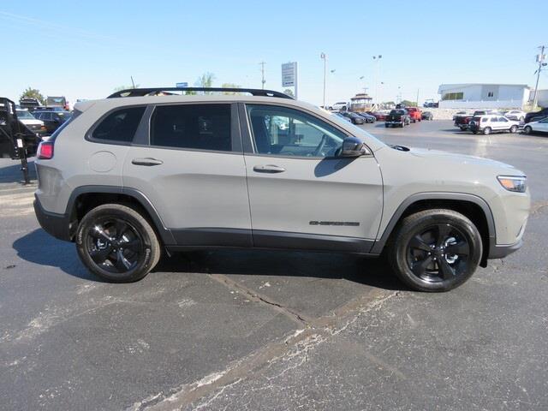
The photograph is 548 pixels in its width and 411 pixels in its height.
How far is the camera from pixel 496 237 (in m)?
3.53

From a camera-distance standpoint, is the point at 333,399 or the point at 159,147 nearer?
the point at 333,399

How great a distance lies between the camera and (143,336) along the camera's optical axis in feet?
10.1

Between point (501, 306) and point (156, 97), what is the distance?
3654mm

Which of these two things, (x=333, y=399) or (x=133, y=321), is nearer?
(x=333, y=399)

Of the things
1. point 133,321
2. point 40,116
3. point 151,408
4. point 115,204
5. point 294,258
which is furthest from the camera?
point 40,116

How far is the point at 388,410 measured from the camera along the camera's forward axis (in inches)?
90.8

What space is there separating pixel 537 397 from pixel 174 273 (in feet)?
10.6

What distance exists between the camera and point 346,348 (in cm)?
290

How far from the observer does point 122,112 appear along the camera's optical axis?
3.84m

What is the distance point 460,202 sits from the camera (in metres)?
3.59

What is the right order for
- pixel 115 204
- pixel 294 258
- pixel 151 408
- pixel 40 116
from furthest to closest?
pixel 40 116 > pixel 294 258 > pixel 115 204 > pixel 151 408

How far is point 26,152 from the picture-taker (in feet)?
31.7

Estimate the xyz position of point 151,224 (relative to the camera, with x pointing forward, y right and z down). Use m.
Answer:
(3.90, -1.18, 0.19)

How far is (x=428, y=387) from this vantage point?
8.18 ft

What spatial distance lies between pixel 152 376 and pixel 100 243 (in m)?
1.79

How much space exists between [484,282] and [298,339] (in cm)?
216

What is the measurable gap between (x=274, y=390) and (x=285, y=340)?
55 centimetres

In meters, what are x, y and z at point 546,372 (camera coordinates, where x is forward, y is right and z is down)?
(2.62, 1.77, 1.08)

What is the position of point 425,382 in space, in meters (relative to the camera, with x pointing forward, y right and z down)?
(2.54, 0.96, 1.11)

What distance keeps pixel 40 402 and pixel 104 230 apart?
1.82 metres

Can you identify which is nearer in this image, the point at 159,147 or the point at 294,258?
the point at 159,147

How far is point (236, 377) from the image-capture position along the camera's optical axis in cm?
259
